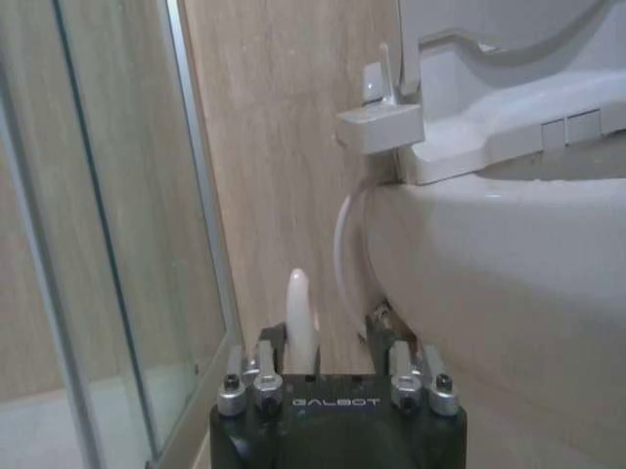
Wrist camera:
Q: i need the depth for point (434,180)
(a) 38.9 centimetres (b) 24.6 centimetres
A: a
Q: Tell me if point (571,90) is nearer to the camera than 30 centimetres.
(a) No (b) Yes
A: a
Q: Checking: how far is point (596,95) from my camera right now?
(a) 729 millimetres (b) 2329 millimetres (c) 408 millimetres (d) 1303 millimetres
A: c
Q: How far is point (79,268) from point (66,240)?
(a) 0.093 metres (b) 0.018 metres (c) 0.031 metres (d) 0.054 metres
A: c
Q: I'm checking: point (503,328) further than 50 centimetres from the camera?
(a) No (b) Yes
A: a
